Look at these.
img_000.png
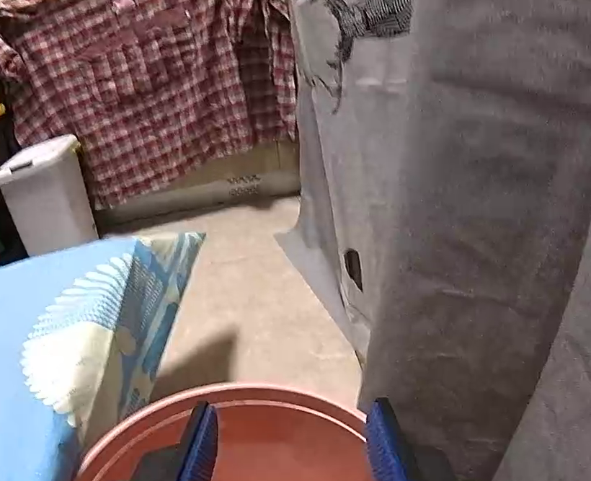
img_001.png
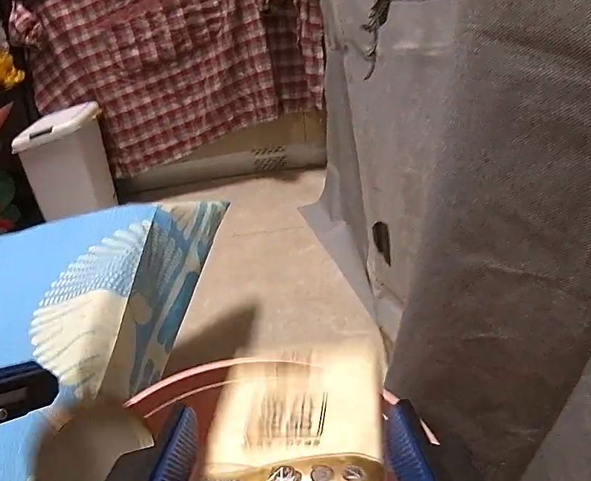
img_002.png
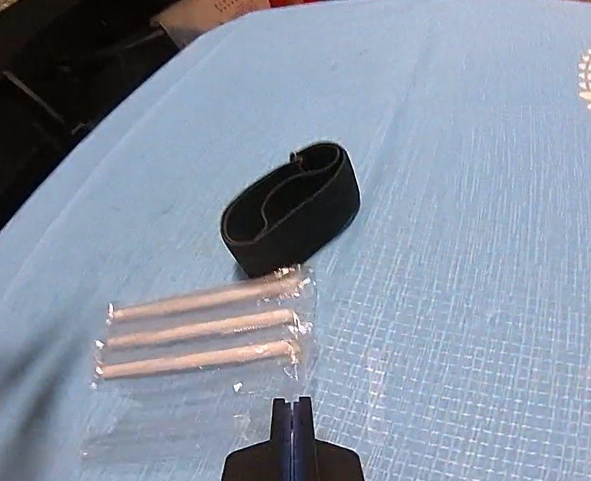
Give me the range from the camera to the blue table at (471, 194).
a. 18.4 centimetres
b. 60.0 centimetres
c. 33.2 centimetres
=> a.
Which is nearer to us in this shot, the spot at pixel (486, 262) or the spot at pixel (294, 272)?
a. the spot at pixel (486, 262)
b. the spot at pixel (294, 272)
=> a.
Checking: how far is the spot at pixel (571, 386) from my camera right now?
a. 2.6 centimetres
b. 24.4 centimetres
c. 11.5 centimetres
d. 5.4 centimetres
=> c.
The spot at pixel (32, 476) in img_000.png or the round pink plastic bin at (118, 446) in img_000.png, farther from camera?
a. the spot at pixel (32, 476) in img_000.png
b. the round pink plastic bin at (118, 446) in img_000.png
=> b.
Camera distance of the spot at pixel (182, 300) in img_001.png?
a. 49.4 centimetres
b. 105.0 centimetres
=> a.
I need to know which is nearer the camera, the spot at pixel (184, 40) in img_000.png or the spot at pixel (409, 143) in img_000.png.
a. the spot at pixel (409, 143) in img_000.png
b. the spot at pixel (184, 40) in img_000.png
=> a.
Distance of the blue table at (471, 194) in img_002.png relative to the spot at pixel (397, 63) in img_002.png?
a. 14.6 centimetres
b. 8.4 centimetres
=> a.
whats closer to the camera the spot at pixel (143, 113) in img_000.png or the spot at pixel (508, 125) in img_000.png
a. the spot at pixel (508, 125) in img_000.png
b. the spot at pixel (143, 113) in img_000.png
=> a.
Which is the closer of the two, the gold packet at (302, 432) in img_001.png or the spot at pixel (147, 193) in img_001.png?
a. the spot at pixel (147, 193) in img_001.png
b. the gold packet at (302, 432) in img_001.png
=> b.
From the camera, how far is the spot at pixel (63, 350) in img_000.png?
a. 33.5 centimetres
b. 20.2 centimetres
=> a.
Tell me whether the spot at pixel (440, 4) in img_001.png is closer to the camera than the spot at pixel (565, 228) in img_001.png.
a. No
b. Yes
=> a.
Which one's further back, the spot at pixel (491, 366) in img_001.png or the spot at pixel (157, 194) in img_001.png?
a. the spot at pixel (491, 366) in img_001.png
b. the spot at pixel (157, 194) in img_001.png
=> b.
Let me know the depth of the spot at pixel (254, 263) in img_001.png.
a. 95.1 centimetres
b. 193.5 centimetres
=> a.
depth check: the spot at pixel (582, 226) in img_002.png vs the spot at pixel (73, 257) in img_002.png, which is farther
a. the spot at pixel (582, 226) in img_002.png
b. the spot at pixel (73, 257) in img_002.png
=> b.
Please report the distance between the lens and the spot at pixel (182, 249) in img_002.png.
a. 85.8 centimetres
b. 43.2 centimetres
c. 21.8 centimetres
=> c.
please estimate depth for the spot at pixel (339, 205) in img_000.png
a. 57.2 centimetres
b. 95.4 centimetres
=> a.
